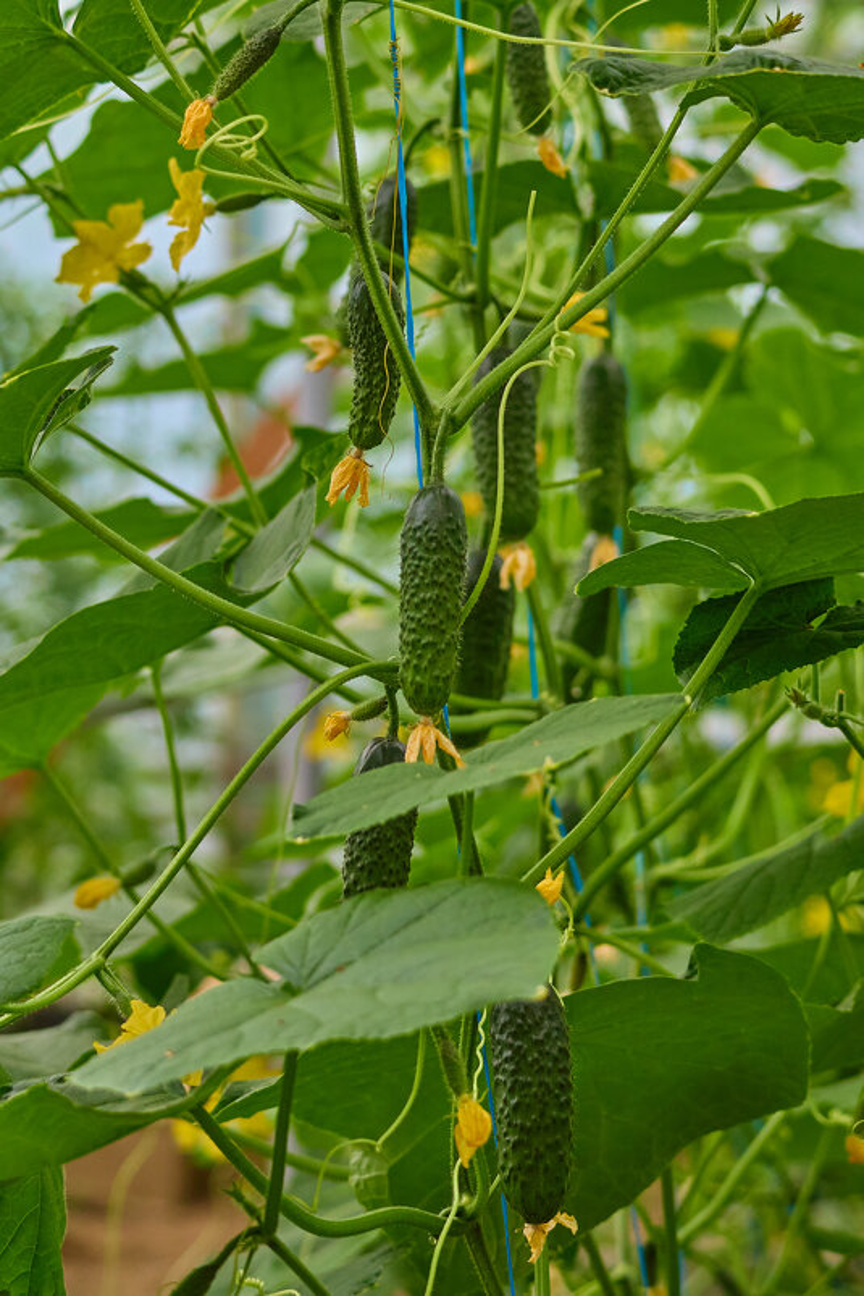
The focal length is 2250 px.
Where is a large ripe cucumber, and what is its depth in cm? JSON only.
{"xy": [430, 597], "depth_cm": 93.7}
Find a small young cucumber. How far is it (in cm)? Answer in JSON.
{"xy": [533, 1102], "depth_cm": 92.6}
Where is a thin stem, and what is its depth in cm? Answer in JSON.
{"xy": [643, 760], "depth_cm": 97.1}
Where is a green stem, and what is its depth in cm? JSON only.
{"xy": [199, 592], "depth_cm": 99.8}
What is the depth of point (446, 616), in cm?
93.4
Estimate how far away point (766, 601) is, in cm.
106.5
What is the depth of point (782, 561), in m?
1.010
